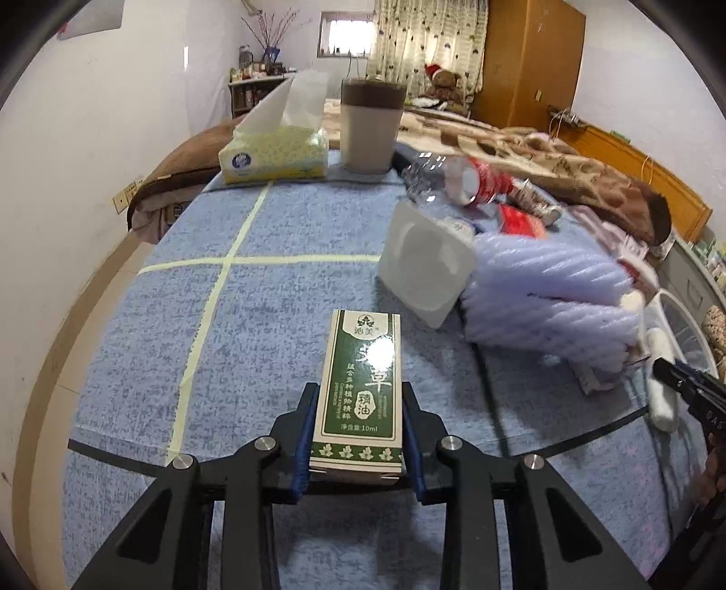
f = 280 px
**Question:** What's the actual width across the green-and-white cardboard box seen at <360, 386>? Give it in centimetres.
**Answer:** 2.9 centimetres

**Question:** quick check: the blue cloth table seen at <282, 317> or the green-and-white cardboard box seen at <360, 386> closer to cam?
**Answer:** the green-and-white cardboard box

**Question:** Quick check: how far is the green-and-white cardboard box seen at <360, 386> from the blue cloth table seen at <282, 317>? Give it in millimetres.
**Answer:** 85 millimetres

